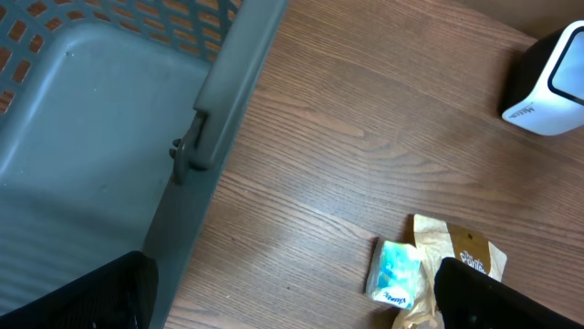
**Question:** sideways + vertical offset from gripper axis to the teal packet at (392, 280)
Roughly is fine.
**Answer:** 118 mm to the right and 203 mm down

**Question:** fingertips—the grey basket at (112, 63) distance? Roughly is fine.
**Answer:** 365 mm

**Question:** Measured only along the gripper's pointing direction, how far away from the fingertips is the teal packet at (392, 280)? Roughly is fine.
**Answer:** 184 mm

